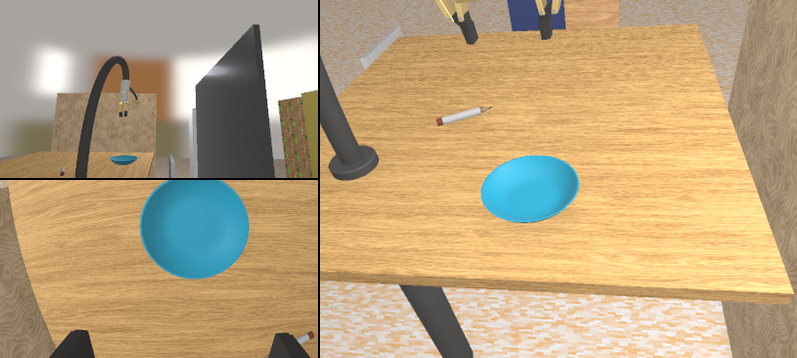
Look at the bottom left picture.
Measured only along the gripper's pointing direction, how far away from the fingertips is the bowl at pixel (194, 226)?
26.9 cm

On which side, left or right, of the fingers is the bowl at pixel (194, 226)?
Right

